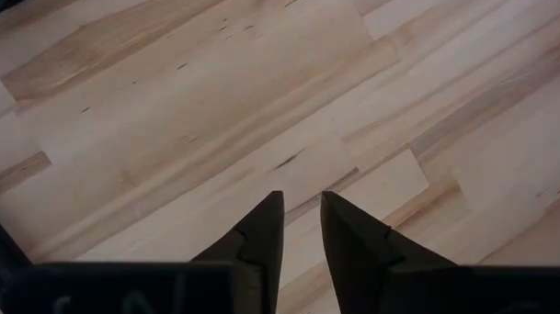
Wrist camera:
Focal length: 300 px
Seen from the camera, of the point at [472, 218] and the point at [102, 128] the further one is the point at [472, 218].
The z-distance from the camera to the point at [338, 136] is 25.7 centimetres.
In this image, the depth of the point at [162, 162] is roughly 23.5 centimetres.
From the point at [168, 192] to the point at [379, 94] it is 19.6 centimetres.
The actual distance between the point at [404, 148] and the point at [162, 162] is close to 20.8 centimetres.
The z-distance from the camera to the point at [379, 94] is 26.0 centimetres.
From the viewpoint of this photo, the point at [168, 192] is 23.7 centimetres away.
